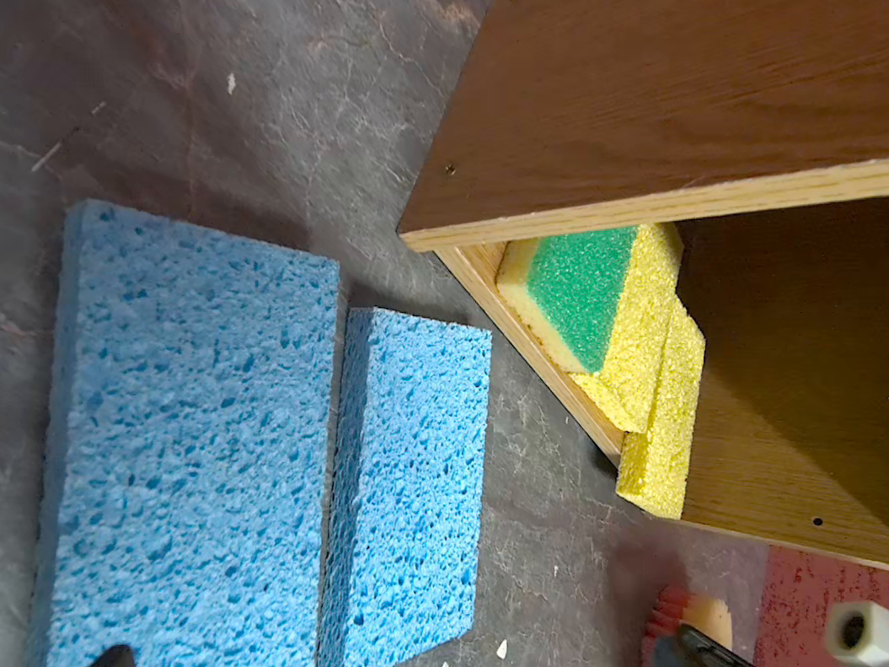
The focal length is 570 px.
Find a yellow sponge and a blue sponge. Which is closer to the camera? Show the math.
Yellow sponge: at (656, 454), depth ≈ 34.2 cm
Blue sponge: at (178, 567), depth ≈ 14.5 cm
Comparison: 14.5 < 34.2
Answer: blue sponge
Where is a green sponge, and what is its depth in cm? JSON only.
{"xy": [560, 278], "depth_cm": 24.1}
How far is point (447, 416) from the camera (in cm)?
22.8
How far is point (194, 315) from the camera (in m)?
0.146
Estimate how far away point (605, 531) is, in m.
0.376
